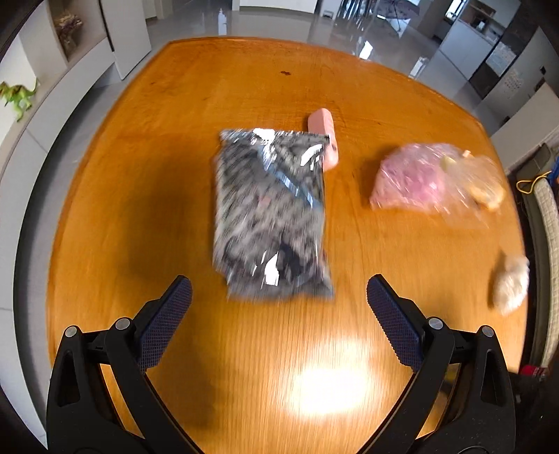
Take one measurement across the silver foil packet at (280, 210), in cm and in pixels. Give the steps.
Actual span ~ 7.5 cm
Opposite edges: (215, 209), (324, 212)
Span in the image = sqrt((324 - 215)**2 + (212 - 209)**2) = 109 px
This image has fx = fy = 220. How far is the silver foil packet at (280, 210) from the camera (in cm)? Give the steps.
Distance from the camera = focal length * actual span / span in the image = 220 * 7.5 / 109 = 15.1 cm
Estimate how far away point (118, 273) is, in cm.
13.1
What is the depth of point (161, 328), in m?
0.07
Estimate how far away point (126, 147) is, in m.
0.17
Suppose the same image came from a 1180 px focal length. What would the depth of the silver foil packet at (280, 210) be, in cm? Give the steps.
Distance from the camera = focal length * actual span / span in the image = 1180 * 7.5 / 109 = 81.2 cm
